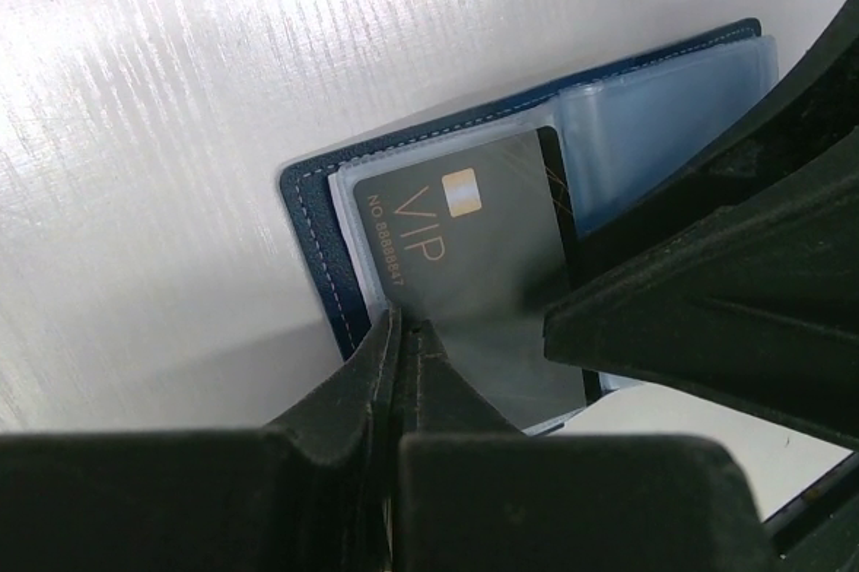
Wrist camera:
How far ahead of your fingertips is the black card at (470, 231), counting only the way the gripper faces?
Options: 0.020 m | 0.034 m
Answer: 0.020 m
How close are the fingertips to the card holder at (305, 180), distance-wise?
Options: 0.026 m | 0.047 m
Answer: 0.047 m
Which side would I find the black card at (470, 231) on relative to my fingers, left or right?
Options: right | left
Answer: right
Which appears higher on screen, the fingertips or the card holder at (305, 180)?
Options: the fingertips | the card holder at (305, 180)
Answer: the card holder at (305, 180)
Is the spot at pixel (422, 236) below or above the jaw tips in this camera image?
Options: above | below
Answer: above
